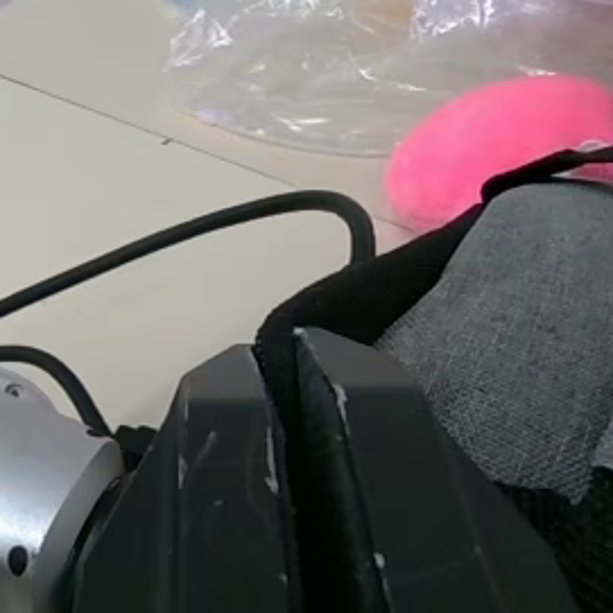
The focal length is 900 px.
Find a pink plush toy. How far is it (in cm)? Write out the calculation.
Position in the image: (496, 127)
Endpoints: (387, 189), (605, 88)
Apparent size = sqrt((605 - 387)^2 + (189 - 88)^2) = 240 px
True size ≈ 9.6 cm
Distance = focal length * true size / apparent size = 900 * 9.6 / 240 = 36.0 cm
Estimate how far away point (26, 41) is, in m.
0.67
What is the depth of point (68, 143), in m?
0.54
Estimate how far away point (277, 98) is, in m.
0.49
